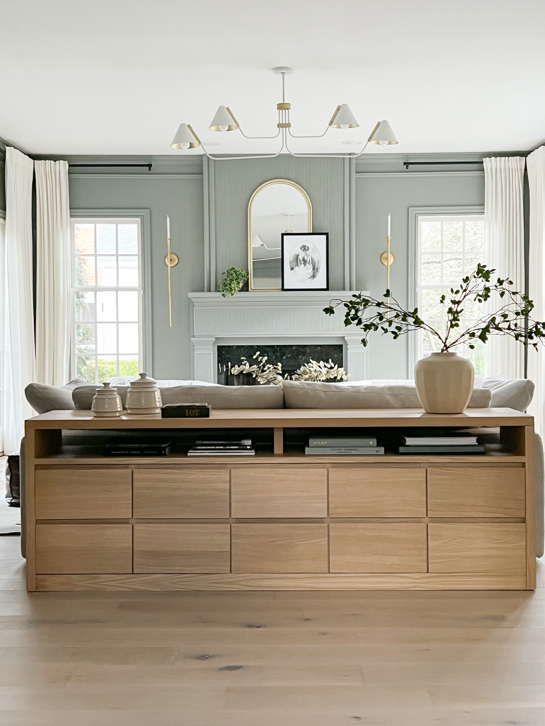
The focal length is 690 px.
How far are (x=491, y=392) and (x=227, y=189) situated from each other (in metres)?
4.07

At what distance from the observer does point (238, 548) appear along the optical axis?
266 cm

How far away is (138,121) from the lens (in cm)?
546

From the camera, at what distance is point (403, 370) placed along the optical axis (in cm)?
666

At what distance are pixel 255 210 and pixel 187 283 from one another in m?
0.96

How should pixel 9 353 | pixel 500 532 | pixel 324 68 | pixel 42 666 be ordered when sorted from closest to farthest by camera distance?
1. pixel 42 666
2. pixel 500 532
3. pixel 324 68
4. pixel 9 353

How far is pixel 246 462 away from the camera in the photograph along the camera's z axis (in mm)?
2671

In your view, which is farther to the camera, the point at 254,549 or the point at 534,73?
the point at 534,73

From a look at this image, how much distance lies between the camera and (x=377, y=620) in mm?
2357

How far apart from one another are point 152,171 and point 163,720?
5.63m

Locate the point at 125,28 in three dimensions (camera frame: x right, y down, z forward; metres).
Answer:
(-0.80, -1.82, 3.74)

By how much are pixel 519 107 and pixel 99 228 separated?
12.8 ft

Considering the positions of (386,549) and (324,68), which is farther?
(324,68)

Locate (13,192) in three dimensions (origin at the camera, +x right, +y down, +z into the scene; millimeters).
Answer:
(-2277, -1495, 6052)

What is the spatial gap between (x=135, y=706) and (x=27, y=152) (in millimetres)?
5709

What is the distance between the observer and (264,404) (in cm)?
301

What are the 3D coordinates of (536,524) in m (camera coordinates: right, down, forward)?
(1.14, 0.70, 2.98)

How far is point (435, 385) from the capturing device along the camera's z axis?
8.84 feet

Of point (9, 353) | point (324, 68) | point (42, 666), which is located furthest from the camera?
point (9, 353)

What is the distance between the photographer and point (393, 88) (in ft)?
15.5

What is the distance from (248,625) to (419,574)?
72cm

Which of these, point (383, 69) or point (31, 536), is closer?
point (31, 536)

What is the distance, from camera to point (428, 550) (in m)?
2.63
